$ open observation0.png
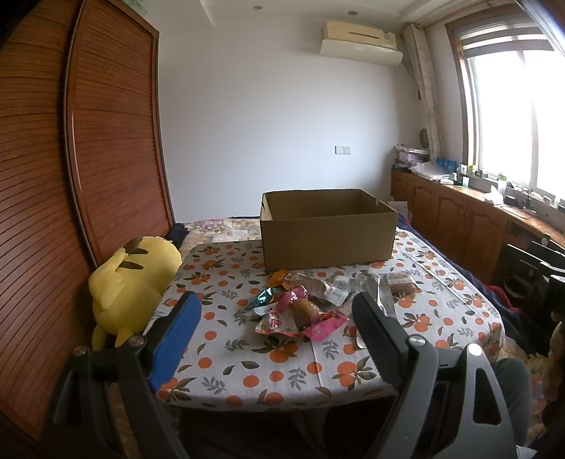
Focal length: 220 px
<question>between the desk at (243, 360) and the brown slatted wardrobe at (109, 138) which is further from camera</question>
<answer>the brown slatted wardrobe</answer>
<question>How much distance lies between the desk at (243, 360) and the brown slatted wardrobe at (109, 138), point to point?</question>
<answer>roughly 92.4 cm</answer>
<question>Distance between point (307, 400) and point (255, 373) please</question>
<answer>roughly 8.0 cm</answer>
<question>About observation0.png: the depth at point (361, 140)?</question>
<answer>roughly 210.9 cm</answer>
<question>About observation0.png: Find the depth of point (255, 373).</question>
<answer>roughly 25.3 cm</answer>
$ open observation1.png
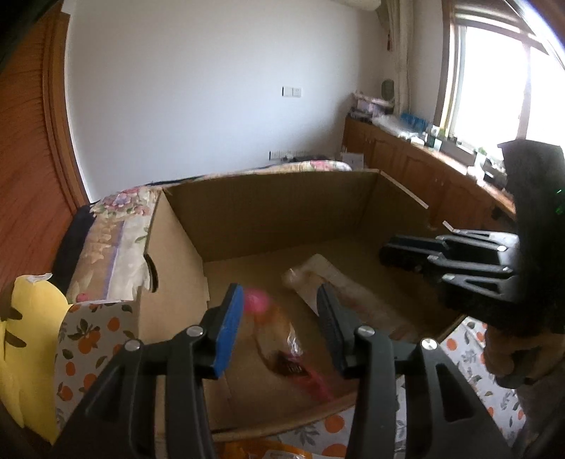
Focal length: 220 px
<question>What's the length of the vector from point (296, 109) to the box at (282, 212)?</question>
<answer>roughly 175.3 cm</answer>
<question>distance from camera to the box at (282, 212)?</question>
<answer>roughly 28.6 cm</answer>
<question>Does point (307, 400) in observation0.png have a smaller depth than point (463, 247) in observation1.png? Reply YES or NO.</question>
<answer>NO</answer>
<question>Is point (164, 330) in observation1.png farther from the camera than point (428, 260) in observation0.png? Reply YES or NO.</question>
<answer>NO</answer>
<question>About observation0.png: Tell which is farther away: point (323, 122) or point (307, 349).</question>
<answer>point (323, 122)</answer>
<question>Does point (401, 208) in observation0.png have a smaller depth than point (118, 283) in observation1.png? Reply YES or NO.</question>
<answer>NO</answer>
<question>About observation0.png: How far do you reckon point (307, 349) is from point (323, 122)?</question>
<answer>roughly 216.7 cm</answer>
